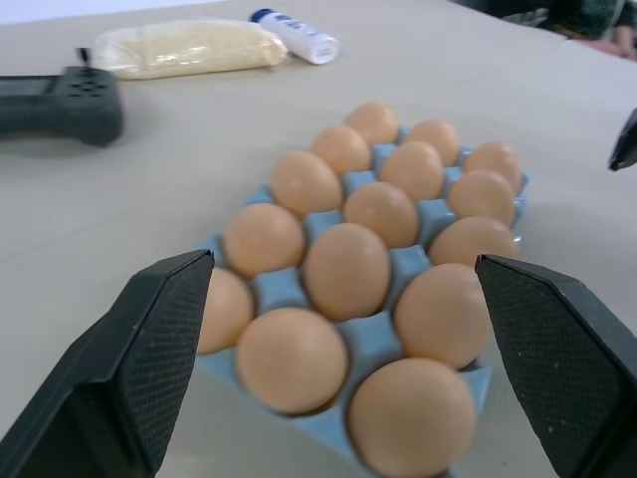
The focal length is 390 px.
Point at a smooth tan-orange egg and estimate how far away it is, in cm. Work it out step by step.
Location: (345, 268)
Edges: (346, 223), (346, 319)
Apparent span = 319 - 223 = 96 px
Actual span ≈ 4.3 cm
Depth = focal length · actual span / apparent span = 390 · 4.3 / 96 = 17.5 cm
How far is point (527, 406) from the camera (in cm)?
7.9
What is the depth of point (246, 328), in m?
0.16
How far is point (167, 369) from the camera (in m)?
0.07
